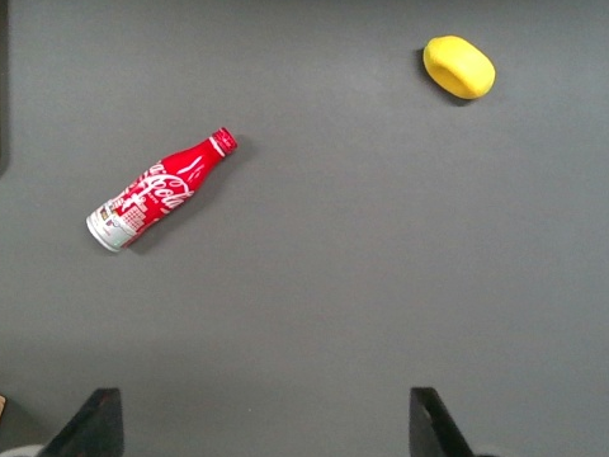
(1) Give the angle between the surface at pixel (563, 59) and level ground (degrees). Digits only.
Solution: 0
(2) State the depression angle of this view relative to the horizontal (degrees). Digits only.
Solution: 86
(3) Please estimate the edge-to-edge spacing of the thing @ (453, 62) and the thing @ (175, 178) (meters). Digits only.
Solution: 0.228
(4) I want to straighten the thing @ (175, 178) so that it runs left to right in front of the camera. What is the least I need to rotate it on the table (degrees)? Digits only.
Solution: 37
